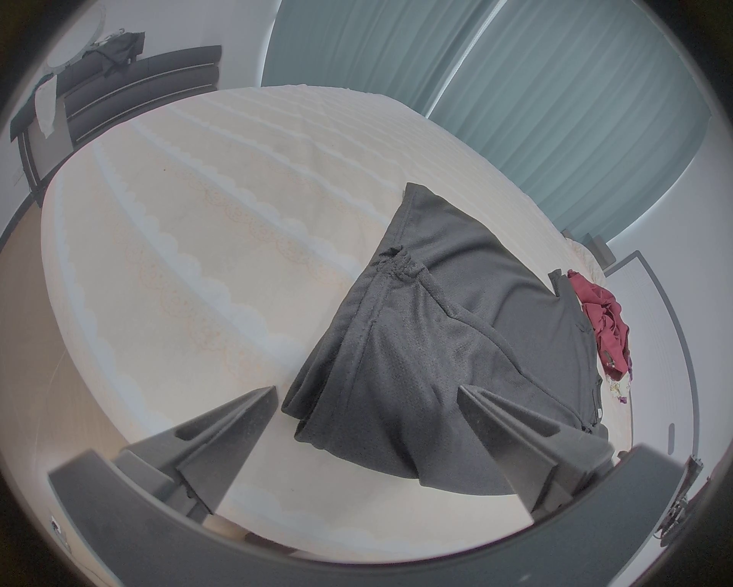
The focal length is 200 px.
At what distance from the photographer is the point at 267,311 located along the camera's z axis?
112 mm

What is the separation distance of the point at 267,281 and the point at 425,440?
0.140 metres

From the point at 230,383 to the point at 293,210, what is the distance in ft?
0.456

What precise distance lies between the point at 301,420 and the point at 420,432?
0.070m

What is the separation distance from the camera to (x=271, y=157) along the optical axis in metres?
0.187

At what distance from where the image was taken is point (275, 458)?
0.249 feet

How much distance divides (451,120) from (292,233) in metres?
1.610

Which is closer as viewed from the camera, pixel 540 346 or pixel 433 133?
pixel 540 346

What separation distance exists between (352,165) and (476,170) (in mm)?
591

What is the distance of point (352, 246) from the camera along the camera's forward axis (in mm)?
163

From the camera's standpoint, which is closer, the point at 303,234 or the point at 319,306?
the point at 319,306

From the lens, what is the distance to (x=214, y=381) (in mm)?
82

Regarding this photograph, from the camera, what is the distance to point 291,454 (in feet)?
0.261

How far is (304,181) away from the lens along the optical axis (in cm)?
18.4

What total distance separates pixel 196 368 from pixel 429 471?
0.145 m

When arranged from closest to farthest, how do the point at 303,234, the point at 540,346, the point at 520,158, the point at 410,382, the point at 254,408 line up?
the point at 254,408 < the point at 410,382 < the point at 303,234 < the point at 540,346 < the point at 520,158

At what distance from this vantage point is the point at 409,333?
0.135m

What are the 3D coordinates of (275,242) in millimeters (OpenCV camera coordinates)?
(-66, -38, 137)

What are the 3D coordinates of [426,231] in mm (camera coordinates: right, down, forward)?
(65, -66, 204)

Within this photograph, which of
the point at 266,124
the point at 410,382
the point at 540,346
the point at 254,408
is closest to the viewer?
the point at 254,408

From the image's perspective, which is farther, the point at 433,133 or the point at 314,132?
the point at 433,133

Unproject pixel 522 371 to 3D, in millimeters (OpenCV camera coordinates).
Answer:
(164, 82, 166)

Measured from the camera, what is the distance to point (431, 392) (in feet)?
0.384
